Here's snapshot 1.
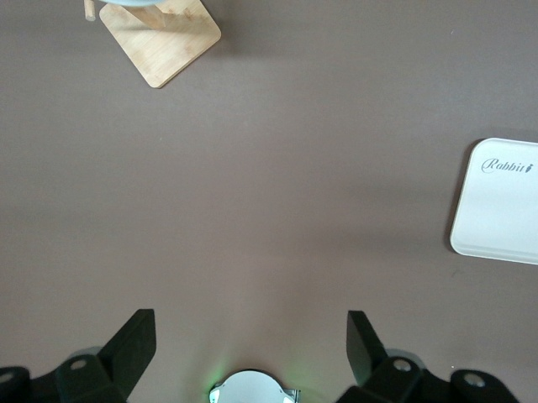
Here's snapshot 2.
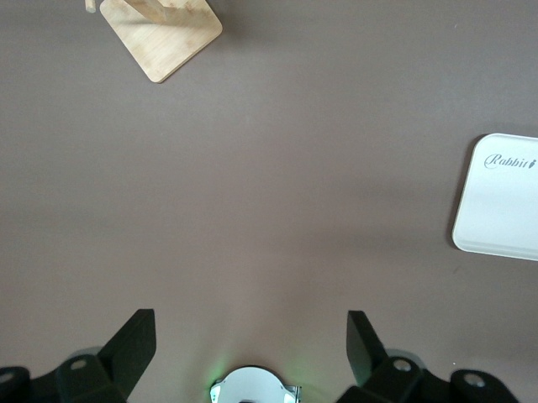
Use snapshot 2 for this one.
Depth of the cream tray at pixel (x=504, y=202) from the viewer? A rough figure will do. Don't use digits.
Twenty-three inches
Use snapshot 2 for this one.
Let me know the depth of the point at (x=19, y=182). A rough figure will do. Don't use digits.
Twenty-six inches
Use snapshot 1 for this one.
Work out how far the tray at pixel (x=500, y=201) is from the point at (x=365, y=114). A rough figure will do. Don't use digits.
Twelve inches
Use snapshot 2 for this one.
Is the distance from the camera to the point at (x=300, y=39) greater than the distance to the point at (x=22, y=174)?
Nope
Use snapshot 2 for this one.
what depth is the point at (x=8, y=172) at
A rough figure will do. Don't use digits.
Twenty-five inches
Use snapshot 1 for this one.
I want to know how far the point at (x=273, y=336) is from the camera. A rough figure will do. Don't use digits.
Twenty-seven inches
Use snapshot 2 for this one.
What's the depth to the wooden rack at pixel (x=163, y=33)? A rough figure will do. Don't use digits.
Twenty-two inches
